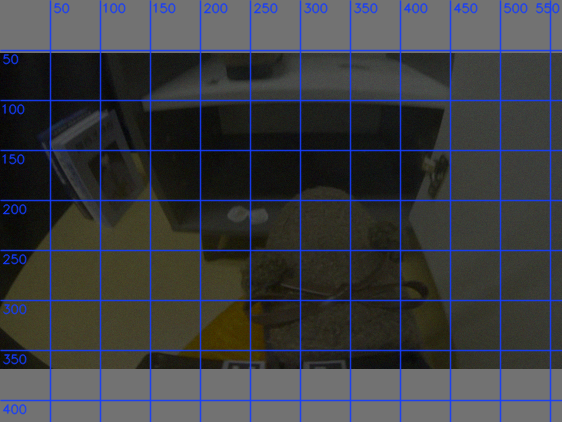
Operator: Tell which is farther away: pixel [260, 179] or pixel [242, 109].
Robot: Pixel [242, 109].
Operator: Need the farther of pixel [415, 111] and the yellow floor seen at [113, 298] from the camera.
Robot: The yellow floor seen at [113, 298].
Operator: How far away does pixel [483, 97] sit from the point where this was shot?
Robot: ~0.159 m.
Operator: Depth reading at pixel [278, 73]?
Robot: ~0.271 m.
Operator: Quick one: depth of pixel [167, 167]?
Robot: ~0.318 m.
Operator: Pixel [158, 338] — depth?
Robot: ~0.345 m.
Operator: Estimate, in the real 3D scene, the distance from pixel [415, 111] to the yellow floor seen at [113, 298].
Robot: ~0.601 m.
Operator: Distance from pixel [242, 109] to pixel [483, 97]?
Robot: ~0.447 m.
